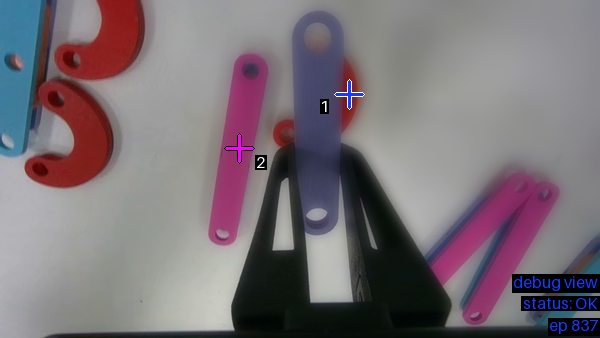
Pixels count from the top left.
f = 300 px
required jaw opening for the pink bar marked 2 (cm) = 2.0
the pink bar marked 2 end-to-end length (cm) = 13.0
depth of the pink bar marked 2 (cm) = 19.0
